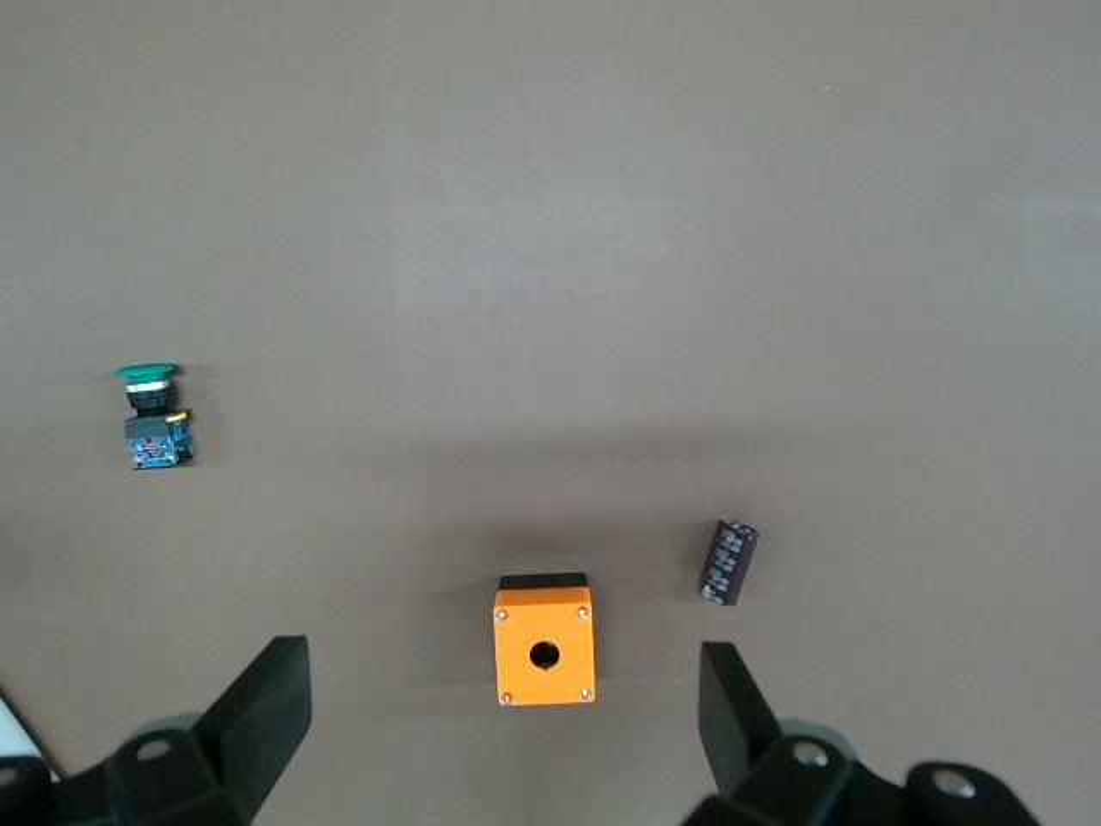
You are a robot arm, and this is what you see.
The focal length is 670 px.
Q1. The orange box at (544, 646) width? A rough figure will do. Tell me briefly.
A1. Approximately 7 cm.

Q2. distance camera the orange box at (544, 646)
A rough figure will do. Tell me briefly.
A2. Close to 50 cm.

